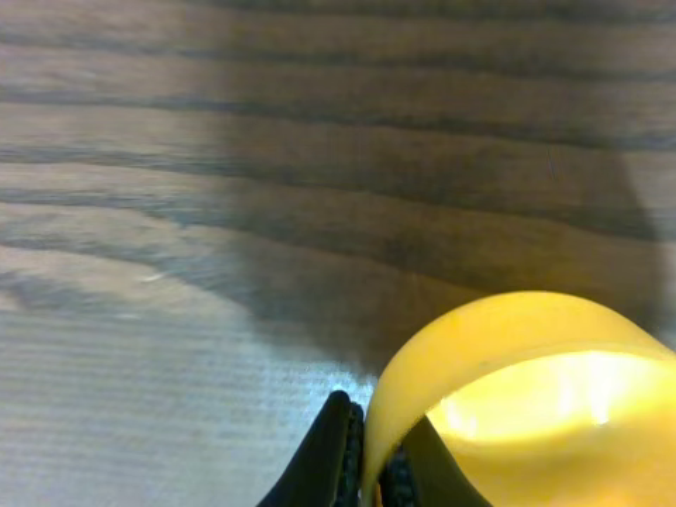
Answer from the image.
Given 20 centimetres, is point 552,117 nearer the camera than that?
yes

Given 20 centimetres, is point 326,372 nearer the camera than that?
yes

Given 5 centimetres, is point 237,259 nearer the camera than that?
no

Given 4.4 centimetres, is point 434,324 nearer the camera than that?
no

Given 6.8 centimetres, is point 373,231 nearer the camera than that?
no

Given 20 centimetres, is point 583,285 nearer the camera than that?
yes

